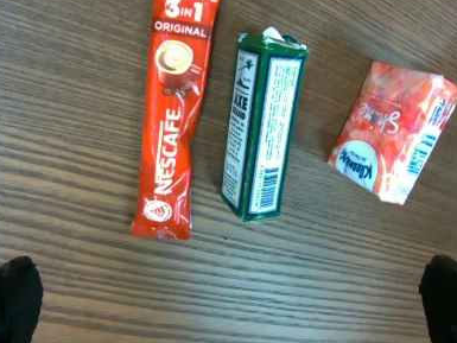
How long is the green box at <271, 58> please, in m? That's around 0.100 metres.
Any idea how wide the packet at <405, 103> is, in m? It measures about 0.053 metres.
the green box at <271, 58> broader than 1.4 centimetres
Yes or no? yes
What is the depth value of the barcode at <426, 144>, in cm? I'd say 21.3 centimetres.
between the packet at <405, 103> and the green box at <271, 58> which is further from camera I think the packet.
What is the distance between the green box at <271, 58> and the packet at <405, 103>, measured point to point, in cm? The distance is about 8.6 centimetres.
